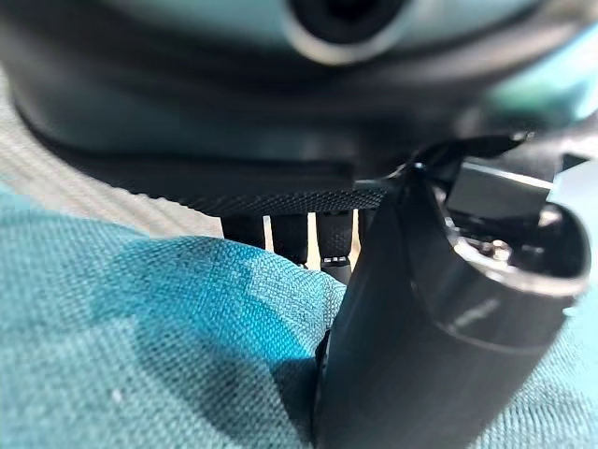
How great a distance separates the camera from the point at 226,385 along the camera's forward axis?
7.7cm

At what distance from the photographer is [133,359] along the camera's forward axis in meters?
0.07

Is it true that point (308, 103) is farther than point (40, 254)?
No

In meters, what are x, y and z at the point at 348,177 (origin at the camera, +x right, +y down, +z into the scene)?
(0.008, -0.014, 0.066)

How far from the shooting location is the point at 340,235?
0.14 meters

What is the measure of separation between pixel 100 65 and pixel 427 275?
0.07 meters

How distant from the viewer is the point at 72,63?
45mm

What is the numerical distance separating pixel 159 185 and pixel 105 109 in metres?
0.02

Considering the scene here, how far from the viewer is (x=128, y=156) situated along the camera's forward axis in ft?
0.20

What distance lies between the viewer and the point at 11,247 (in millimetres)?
84

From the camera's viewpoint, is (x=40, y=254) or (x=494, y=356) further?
(x=40, y=254)

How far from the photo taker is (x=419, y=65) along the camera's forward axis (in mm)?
46

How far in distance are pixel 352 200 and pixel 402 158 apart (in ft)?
0.10

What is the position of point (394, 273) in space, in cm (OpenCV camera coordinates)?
(1.9, 0.9, 6.5)

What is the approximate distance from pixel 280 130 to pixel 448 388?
6.7 centimetres

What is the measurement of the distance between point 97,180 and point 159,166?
0.050 ft

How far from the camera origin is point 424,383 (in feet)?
0.21

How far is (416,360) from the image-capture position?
0.06 m

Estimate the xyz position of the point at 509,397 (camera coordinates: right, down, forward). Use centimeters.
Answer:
(4.6, 3.8, 6.6)

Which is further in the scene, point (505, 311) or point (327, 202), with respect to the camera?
point (327, 202)

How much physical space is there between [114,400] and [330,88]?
85 mm
